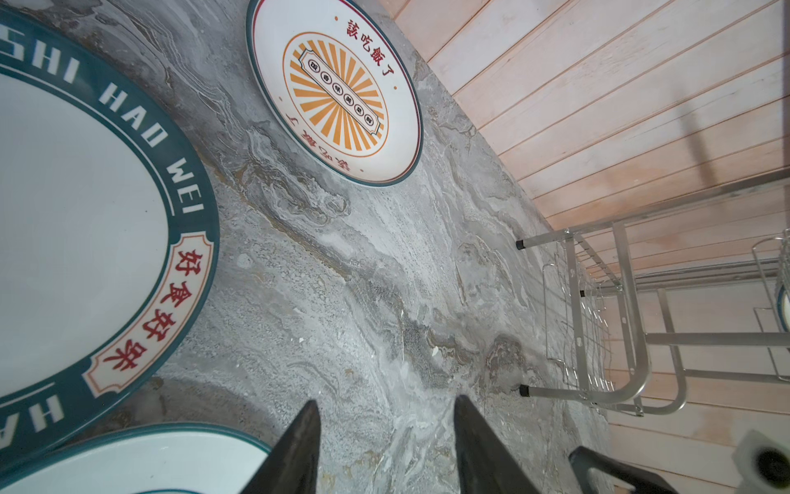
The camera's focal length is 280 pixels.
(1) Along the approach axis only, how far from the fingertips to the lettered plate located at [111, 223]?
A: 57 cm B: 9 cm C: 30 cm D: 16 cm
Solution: B
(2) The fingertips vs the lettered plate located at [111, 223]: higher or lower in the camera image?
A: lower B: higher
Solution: A
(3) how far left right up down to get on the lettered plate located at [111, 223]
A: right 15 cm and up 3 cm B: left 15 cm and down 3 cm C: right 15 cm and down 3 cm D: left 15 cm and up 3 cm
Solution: D
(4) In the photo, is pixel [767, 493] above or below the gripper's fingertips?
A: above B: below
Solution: B
